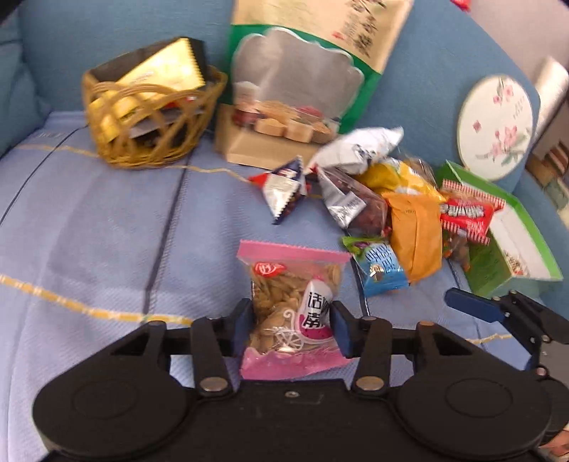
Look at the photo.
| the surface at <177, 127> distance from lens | 0.189 m |
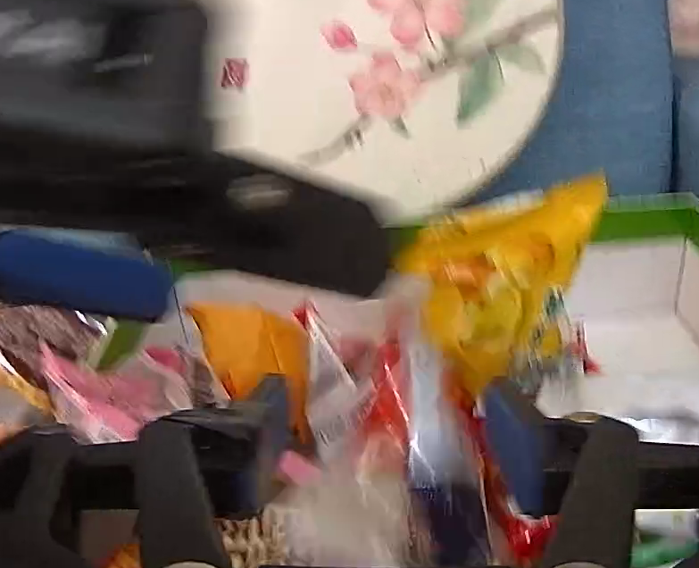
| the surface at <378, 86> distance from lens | 0.304 m |
